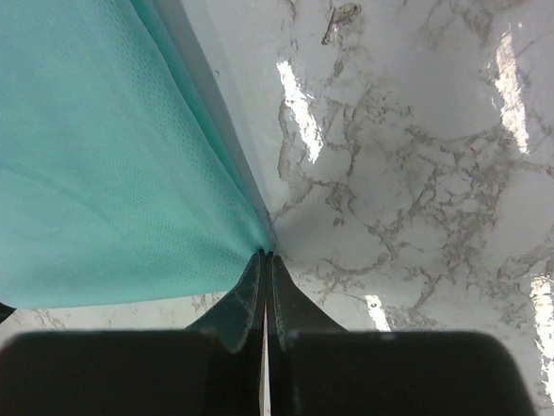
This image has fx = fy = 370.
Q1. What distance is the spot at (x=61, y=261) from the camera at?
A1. About 18.6 cm

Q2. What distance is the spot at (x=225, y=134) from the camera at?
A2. About 13.2 cm

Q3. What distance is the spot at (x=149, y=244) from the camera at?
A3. About 16.1 cm

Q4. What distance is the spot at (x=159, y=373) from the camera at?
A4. About 3.1 cm

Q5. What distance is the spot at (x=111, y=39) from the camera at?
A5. About 11.7 cm

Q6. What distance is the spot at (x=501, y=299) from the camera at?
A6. About 12.6 cm

